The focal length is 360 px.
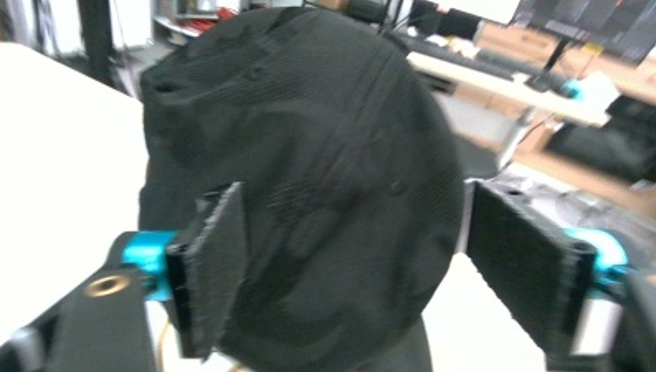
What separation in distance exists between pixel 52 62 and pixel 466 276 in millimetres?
747

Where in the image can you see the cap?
(318, 179)

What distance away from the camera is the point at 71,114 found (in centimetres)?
49.7

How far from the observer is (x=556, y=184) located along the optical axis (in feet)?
8.062

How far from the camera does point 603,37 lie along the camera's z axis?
58.48 inches

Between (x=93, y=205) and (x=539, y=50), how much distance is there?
241.2 centimetres

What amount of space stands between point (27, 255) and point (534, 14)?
1880mm

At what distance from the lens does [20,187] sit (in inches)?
14.35

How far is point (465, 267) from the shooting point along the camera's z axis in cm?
42.7

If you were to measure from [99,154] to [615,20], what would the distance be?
6.088 ft

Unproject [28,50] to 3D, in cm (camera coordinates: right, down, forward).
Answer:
(-54.1, -24.5, 63.3)

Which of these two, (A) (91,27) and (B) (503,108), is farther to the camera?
(B) (503,108)

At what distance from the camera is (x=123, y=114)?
0.529m

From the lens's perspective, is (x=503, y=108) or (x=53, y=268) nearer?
(x=53, y=268)

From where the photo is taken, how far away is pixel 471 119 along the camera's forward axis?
2.035m

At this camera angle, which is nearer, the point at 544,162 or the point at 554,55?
the point at 554,55

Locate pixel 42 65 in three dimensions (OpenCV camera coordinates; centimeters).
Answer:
(-48.9, -20.6, 59.9)

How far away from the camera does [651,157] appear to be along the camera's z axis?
2309 mm
